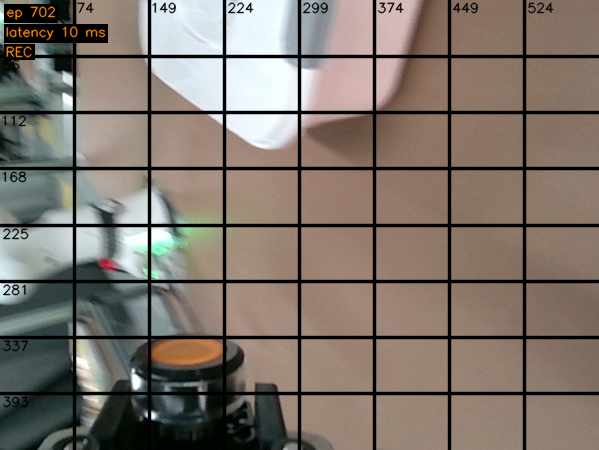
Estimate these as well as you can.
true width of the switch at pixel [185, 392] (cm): 3.2
